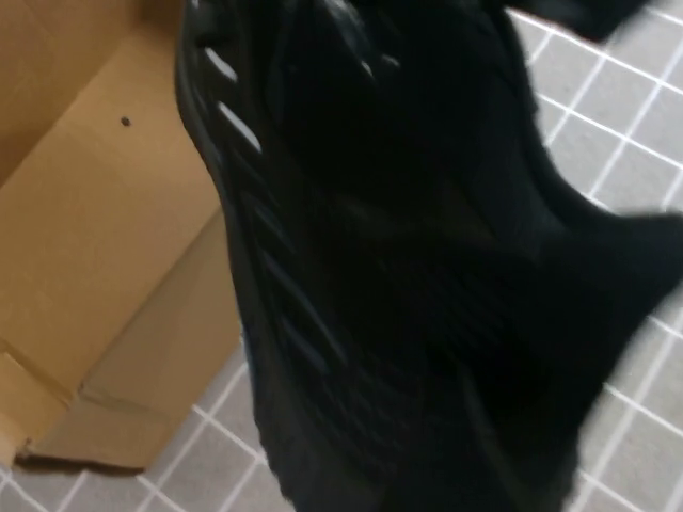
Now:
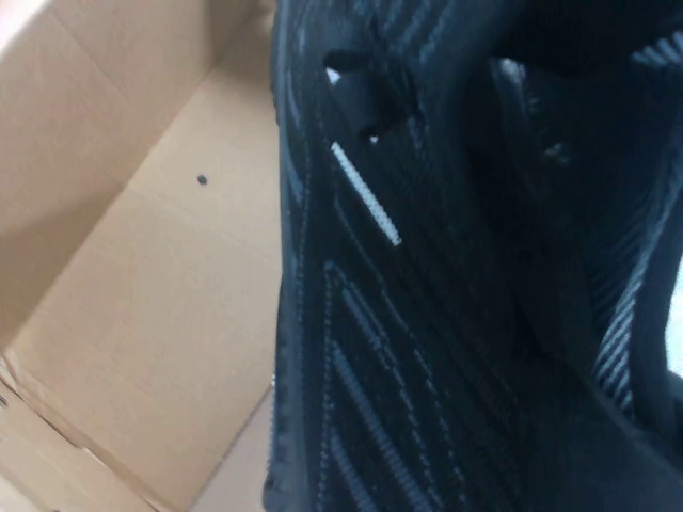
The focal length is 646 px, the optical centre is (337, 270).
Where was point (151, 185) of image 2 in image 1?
[78, 124]
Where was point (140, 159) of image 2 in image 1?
[69, 101]
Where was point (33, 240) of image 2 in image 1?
out of view
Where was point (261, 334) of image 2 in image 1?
hidden
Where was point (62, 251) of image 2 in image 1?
out of view
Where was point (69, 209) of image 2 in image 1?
[1, 141]
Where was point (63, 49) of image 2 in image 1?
out of view
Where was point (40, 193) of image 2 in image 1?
out of view
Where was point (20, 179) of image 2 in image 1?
out of view
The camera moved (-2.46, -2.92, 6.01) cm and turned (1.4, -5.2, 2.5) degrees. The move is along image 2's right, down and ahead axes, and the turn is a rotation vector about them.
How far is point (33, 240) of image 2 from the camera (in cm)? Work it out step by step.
Same point in image 1: out of view, so can't triangulate
Depth ≈ 37.9 cm
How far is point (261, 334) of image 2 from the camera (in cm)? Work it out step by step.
Same point in image 1: hidden, so can't triangulate
Depth ≈ 36.9 cm
